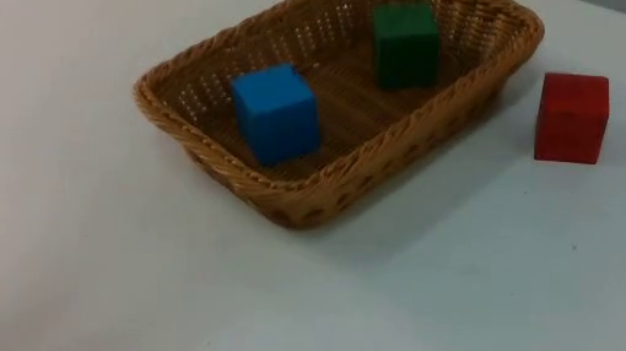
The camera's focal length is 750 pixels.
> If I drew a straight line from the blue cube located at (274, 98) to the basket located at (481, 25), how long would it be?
20.4 cm.
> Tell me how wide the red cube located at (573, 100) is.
4.9 cm.
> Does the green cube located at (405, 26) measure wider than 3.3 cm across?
Yes.
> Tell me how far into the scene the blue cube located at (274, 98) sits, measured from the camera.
55.1 cm.
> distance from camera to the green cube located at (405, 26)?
60.9 cm.
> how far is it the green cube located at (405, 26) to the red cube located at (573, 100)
15.1 cm.
